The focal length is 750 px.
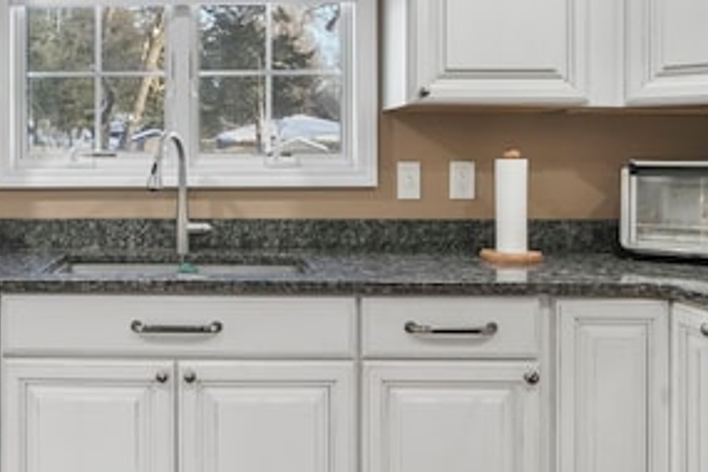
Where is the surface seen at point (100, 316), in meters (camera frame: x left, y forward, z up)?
(0.64, 1.84, -0.21)

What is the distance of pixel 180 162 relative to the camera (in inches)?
90.4

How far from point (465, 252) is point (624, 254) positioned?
17.8 inches

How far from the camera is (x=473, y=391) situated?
79.8 inches

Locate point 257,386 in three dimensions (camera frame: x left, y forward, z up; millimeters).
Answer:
(255, 1924, -377)

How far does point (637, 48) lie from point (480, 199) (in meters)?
0.64

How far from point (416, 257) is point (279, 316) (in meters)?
0.66

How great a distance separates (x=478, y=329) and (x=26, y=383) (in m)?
1.15

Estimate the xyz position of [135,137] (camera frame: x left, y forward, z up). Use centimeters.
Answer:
(75, 247, 34)

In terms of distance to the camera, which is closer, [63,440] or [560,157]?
[63,440]

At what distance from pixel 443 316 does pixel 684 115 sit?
3.96 ft

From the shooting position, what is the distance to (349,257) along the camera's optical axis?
245cm

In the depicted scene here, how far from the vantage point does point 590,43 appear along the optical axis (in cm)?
231

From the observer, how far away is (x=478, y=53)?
88.4 inches

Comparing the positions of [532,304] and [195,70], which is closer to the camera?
[532,304]

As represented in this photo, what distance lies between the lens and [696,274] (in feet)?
7.39

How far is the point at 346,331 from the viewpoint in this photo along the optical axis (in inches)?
77.1

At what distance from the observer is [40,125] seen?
2.41m

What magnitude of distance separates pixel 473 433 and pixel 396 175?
0.90 metres

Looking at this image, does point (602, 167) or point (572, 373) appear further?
point (602, 167)

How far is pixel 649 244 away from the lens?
96.2 inches
